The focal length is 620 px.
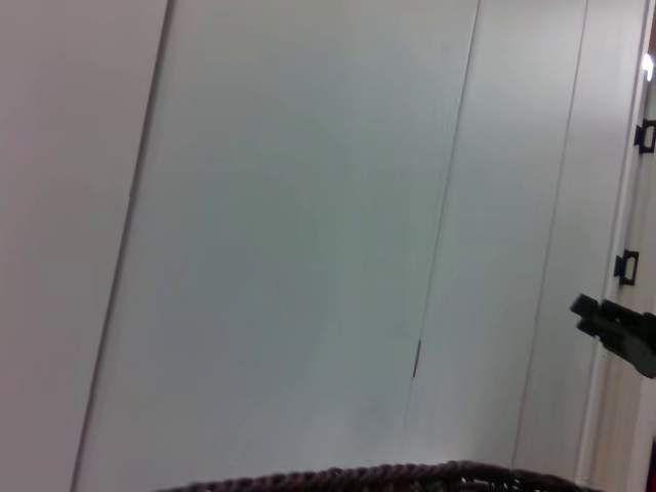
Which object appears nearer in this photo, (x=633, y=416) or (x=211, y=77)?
(x=211, y=77)

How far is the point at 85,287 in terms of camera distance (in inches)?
12.95

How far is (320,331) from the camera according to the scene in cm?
46.4

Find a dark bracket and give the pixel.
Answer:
[619, 331]

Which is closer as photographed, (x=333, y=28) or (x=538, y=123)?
(x=333, y=28)

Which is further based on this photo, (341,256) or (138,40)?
(341,256)

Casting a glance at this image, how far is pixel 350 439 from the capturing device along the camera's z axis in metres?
0.515

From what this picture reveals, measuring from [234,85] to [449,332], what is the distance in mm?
348

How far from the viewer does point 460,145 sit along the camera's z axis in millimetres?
586

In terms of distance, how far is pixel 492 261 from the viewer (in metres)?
0.674

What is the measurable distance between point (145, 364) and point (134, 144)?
126mm

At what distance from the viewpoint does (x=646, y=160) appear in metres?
1.113

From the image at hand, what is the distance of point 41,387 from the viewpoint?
320 millimetres

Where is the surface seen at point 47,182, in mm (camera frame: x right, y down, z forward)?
(-133, -32, 306)

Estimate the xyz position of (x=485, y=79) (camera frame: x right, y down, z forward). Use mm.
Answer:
(158, -164, 607)

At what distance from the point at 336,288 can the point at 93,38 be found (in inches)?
9.53

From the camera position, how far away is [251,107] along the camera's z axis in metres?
0.385

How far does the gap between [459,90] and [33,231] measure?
0.400 m
